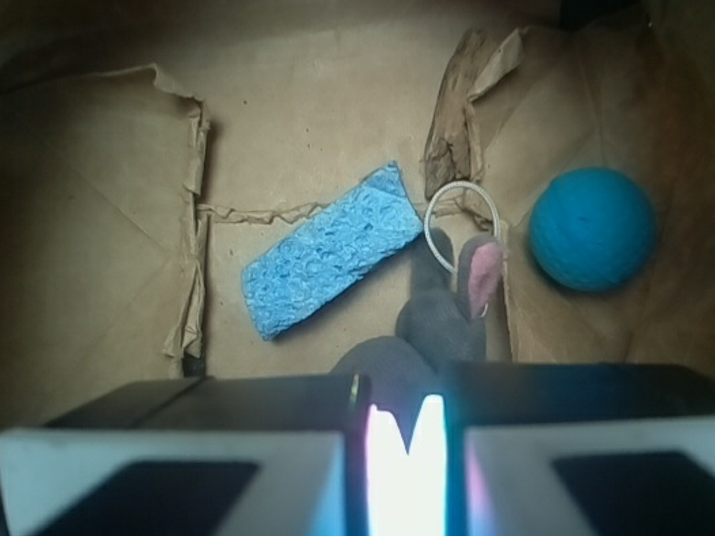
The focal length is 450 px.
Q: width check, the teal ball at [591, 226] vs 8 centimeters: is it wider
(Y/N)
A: N
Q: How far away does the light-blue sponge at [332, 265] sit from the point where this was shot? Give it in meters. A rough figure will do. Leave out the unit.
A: 0.15
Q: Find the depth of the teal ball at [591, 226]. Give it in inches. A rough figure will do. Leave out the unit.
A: 6
